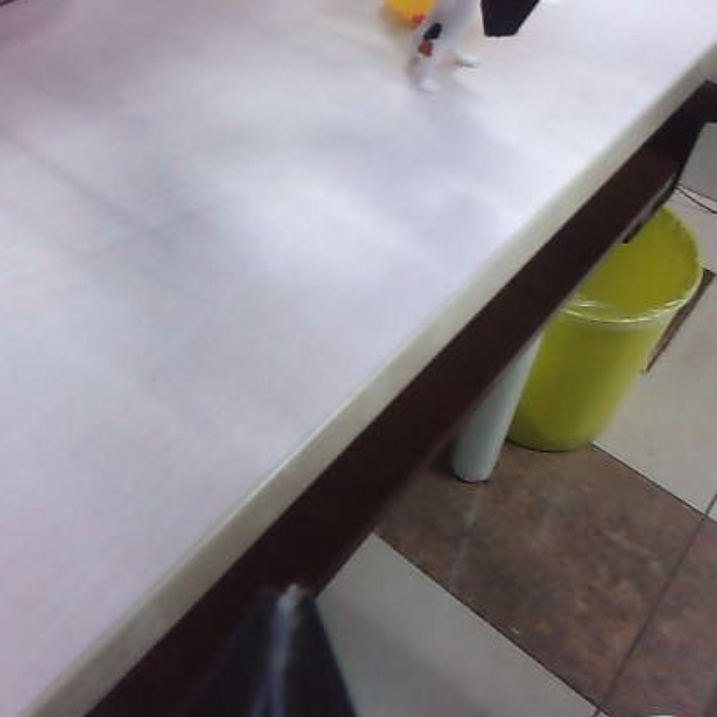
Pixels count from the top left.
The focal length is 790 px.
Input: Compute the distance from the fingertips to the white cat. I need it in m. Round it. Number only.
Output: 0.27
